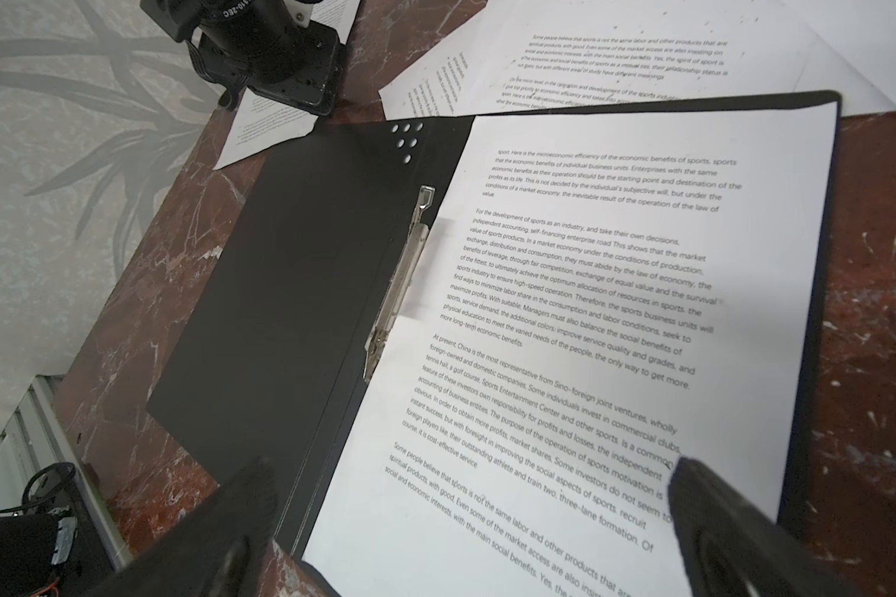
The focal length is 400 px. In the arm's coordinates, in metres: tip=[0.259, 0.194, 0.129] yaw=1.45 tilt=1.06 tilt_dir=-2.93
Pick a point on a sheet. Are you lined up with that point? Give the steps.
Sheet: pixel (622, 290)
Going straight down, the gripper lands at: (592, 478)
Offset right in the image ≈ 0.029 m
Offset up in the image ≈ 0.080 m
Image right, in the arm's axes = (cos(yaw), sin(yaw)) = (cos(1.45), sin(1.45)) = (0.121, 0.993)
Image up, in the arm's axes = (-sin(yaw), cos(yaw)) = (-0.993, 0.121)
Move = offset right * image right + offset up * image up = 0.029 * (0.121, 0.993) + 0.080 * (-0.993, 0.121) = (-0.076, 0.038) m
Goal = tip + move = (0.259, 0.194) + (-0.076, 0.038) = (0.183, 0.232) m
Distance to move = sqrt((-0.076)^2 + 0.038^2) = 0.085 m
Lined up (within 0.02 m)? 0.085 >= 0.02, so no
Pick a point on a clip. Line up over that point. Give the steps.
Clip: pixel (400, 284)
Going straight down, the gripper lands at: (592, 478)
Offset right in the image ≈ -0.099 m
Offset up in the image ≈ 0.103 m
Image right, in the arm's axes = (cos(yaw), sin(yaw)) = (cos(1.45), sin(1.45)) = (0.121, 0.993)
Image up, in the arm's axes = (-sin(yaw), cos(yaw)) = (-0.993, 0.121)
Move = offset right * image right + offset up * image up = -0.099 * (0.121, 0.993) + 0.103 * (-0.993, 0.121) = (-0.114, -0.086) m
Goal = tip + move = (0.259, 0.194) + (-0.114, -0.086) = (0.145, 0.108) m
Distance to move = sqrt((-0.114)^2 + (-0.086)^2) = 0.143 m
Lined up before moving (within 0.02 m)? 0.143 >= 0.02, so no
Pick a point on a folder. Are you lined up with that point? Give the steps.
Folder: pixel (295, 271)
Going straight down, the gripper lands at: (592, 478)
Offset right in the image ≈ -0.236 m
Offset up in the image ≈ 0.154 m
Image right, in the arm's axes = (cos(yaw), sin(yaw)) = (cos(1.45), sin(1.45)) = (0.121, 0.993)
Image up, in the arm's axes = (-sin(yaw), cos(yaw)) = (-0.993, 0.121)
Move = offset right * image right + offset up * image up = -0.236 * (0.121, 0.993) + 0.154 * (-0.993, 0.121) = (-0.181, -0.216) m
Goal = tip + move = (0.259, 0.194) + (-0.181, -0.216) = (0.078, -0.022) m
Distance to move = sqrt((-0.181)^2 + (-0.216)^2) = 0.282 m
Lined up (within 0.02 m)? 0.282 >= 0.02, so no
